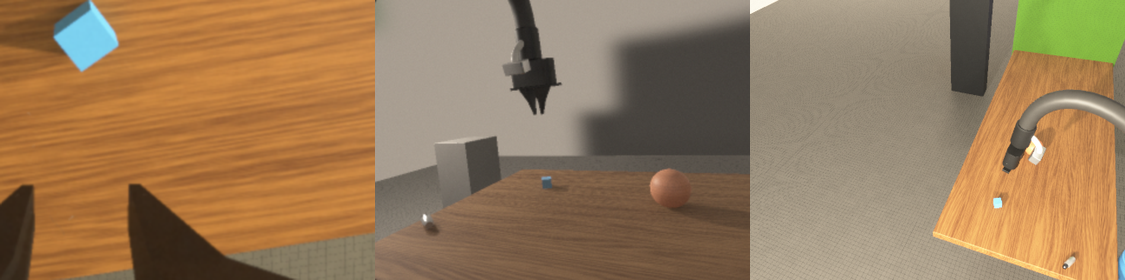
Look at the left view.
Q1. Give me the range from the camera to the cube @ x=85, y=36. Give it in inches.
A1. Approx. 9.5in.

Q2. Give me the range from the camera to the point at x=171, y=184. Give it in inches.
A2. Approx. 12.5in.

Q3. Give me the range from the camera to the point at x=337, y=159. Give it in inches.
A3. Approx. 13.1in.

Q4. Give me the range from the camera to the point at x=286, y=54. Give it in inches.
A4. Approx. 11.5in.

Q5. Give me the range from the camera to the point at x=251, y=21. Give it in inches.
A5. Approx. 11.0in.

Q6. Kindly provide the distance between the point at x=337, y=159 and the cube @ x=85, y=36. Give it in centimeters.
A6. Approx. 17.3cm.

